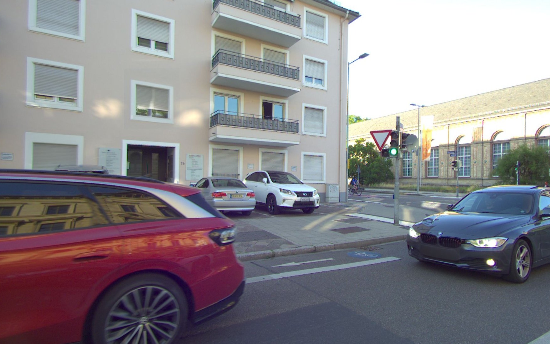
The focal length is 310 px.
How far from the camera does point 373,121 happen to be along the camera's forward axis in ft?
214

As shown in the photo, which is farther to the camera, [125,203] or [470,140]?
[470,140]

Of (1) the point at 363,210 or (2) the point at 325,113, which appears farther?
(2) the point at 325,113

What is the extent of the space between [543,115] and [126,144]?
141 ft

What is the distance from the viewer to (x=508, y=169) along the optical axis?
3291cm

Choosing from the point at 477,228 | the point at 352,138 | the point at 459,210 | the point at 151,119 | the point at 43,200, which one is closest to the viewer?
the point at 43,200

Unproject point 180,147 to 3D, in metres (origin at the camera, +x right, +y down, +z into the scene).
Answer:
(-4.31, -1.10, 14.30)

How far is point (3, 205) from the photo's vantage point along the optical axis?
2300mm

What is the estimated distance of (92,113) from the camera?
12.6 meters

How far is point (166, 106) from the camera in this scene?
14.0 metres

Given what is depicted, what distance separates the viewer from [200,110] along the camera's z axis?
48.4ft

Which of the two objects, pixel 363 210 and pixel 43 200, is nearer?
pixel 43 200

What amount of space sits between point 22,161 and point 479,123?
156 ft

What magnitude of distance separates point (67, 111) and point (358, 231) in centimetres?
1169

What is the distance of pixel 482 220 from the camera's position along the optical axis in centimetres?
501

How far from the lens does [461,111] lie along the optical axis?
1761 inches

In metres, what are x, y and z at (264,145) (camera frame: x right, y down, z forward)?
(-0.58, -1.33, 16.39)

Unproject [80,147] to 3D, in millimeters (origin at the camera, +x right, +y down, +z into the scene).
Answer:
(-7718, -943, 12442)

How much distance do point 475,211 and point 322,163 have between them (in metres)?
12.6

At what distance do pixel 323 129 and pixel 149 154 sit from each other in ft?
31.7

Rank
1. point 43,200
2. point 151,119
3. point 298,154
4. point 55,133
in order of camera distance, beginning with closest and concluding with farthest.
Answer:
point 43,200 → point 55,133 → point 151,119 → point 298,154

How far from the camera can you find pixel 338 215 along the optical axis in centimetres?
1161

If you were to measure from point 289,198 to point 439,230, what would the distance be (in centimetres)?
635
